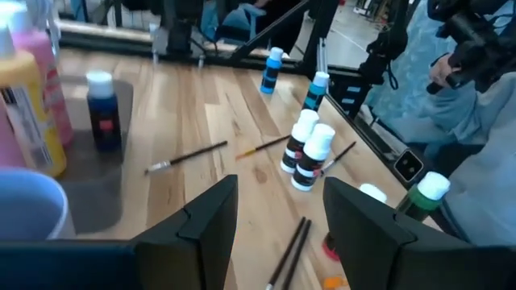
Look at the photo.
Along the gripper's pointing direction, the white cap at (x=434, y=184) lies ahead of the fingertips by 17 cm.
The lateral correction needed for the white cap at (x=434, y=184) is to the right.
The gripper's remaining advance to be level with the yellow bottle at (x=20, y=77) is 14 cm.
Taken left-right from the claw, the yellow bottle at (x=20, y=77) is located 23 cm left.
To bring the jaws onto the yellow bottle at (x=20, y=77) vertically in the wrist view, the gripper should travel 3 cm up.
